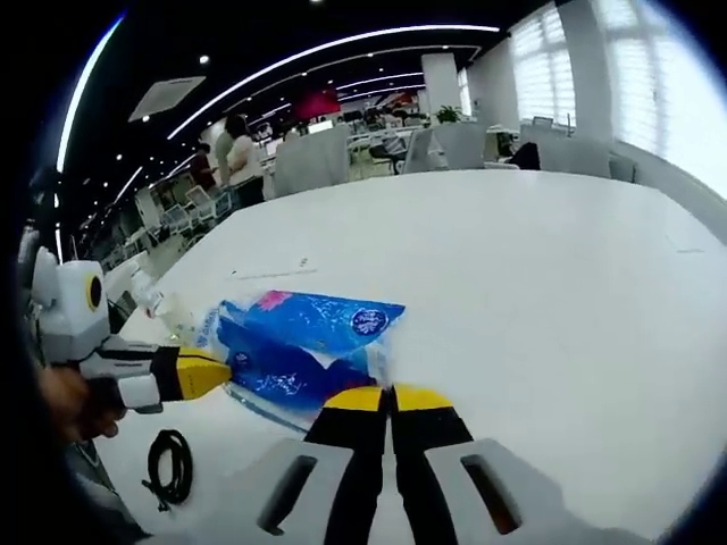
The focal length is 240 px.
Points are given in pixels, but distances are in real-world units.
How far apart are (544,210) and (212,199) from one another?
11.739 ft

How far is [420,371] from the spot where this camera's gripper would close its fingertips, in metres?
0.12

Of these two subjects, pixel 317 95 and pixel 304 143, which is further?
pixel 317 95

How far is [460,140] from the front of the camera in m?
1.58

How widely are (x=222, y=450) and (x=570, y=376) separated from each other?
1.318 ft

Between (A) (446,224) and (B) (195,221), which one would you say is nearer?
(A) (446,224)

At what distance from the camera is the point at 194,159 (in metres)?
3.20

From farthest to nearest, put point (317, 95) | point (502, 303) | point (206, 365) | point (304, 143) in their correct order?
point (317, 95) > point (304, 143) > point (502, 303) > point (206, 365)

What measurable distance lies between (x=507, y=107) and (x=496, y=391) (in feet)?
15.74

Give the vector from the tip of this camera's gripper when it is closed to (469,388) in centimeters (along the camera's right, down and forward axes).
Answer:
(7.6, 5.8, 8.4)

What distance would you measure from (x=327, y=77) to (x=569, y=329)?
20.845ft

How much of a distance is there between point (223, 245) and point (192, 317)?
0.44 metres

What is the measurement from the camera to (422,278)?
0.36 m

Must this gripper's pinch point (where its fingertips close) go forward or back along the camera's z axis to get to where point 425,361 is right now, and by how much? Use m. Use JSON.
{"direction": "forward", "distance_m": 0.121}

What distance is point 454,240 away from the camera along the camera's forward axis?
43.4 cm

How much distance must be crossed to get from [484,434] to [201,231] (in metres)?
4.21

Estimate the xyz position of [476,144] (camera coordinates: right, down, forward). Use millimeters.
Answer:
(781, -1099, 1674)

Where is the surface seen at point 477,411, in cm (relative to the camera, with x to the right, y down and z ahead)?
(9.1, 12.9, 19.0)

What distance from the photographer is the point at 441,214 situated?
1.758 ft

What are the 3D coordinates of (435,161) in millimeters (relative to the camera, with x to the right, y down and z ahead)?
(383, -833, 1572)

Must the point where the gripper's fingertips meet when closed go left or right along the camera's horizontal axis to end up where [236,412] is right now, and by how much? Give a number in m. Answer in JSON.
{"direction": "left", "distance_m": 0.190}

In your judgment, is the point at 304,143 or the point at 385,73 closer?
the point at 304,143

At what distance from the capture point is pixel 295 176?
3.505ft

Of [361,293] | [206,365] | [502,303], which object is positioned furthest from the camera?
[361,293]

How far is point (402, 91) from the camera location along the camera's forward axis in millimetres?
4539

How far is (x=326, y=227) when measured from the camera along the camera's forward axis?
58.9 centimetres

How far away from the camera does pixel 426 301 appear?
1.062ft
